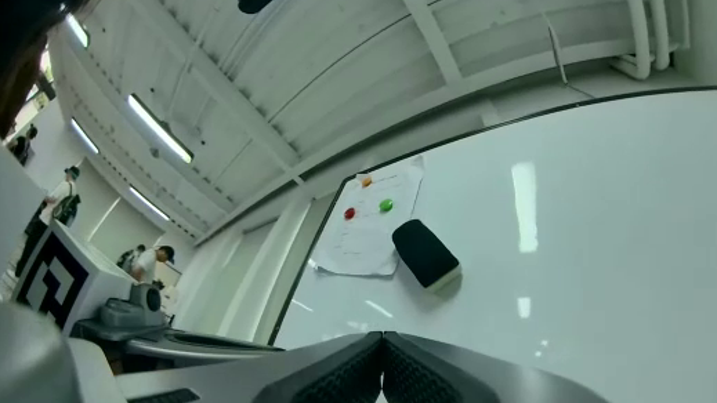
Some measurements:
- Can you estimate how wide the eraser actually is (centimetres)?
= 5.4
